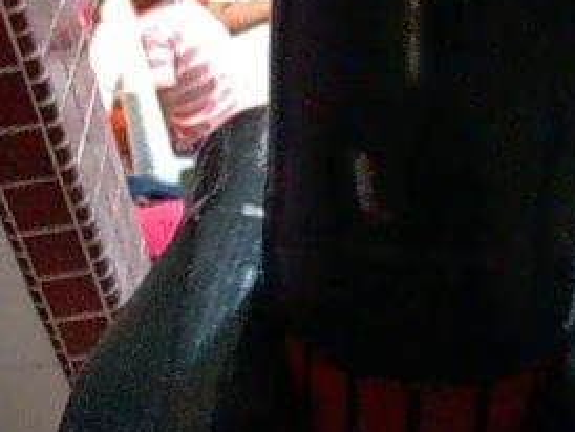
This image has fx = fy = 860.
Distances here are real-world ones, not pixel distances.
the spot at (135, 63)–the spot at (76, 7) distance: 54.3 centimeters
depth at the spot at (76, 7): 76.4 centimeters
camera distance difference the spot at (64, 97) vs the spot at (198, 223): 60.4 centimeters
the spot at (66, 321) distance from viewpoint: 78.8 centimeters
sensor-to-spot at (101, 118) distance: 80.6 centimeters
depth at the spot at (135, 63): 130.3 centimeters
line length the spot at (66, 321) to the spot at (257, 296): 75.5 centimeters
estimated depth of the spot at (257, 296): 6.4 centimeters
